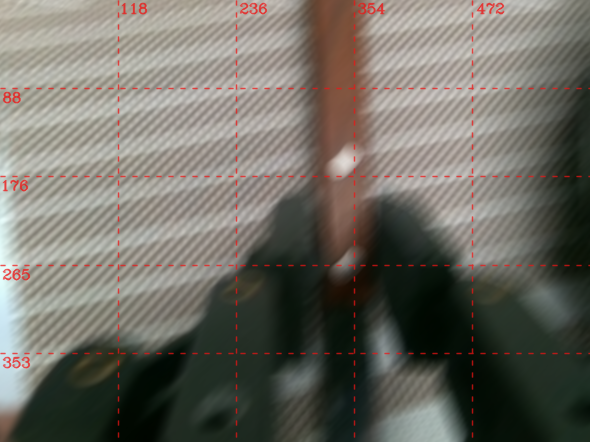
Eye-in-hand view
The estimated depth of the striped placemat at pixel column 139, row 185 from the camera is 4 in.
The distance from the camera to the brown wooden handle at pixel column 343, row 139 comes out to 4 in.
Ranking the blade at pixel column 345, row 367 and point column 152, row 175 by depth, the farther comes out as point column 152, row 175.
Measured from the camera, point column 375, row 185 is 5 in away.
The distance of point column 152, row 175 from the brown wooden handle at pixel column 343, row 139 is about 2 in.
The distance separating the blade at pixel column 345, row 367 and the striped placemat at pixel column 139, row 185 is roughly 3 in.
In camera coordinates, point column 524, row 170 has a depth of 5 in.
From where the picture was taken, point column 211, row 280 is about 4 in away.
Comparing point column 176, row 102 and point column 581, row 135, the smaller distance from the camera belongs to point column 581, row 135.
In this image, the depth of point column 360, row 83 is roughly 4 in.
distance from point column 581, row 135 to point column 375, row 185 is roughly 2 in
